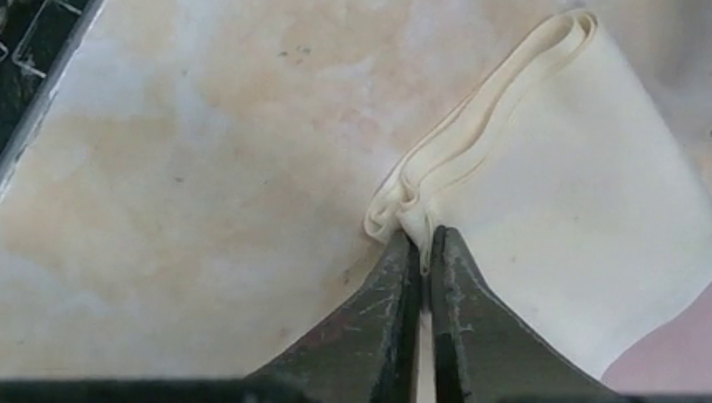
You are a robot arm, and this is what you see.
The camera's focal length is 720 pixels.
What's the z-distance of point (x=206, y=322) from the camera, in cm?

About 14.0 centimetres

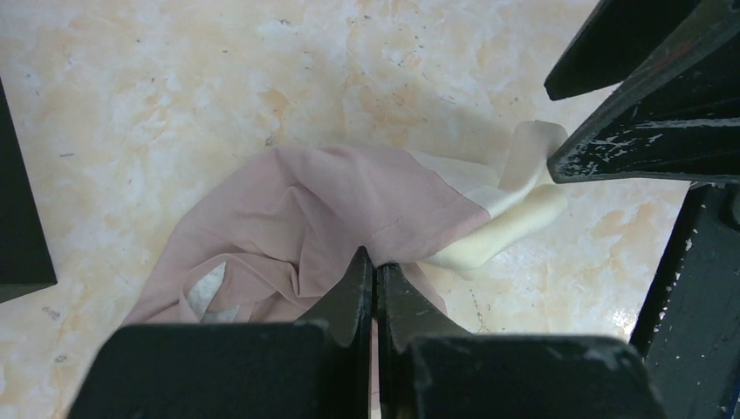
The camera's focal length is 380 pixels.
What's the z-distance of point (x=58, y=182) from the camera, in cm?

About 21.9 centimetres

